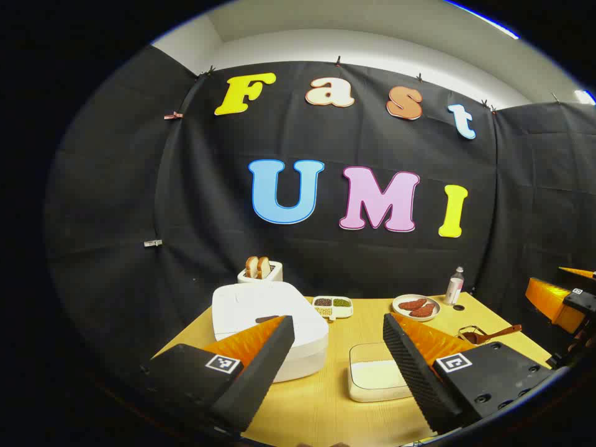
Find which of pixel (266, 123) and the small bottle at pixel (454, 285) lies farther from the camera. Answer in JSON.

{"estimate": "pixel (266, 123)"}

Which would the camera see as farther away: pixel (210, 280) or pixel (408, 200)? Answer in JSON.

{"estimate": "pixel (210, 280)"}

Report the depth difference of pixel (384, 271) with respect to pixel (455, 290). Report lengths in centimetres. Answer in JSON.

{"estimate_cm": 25}

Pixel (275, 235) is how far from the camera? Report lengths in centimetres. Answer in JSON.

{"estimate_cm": 87}

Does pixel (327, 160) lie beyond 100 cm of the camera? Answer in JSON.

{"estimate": false}

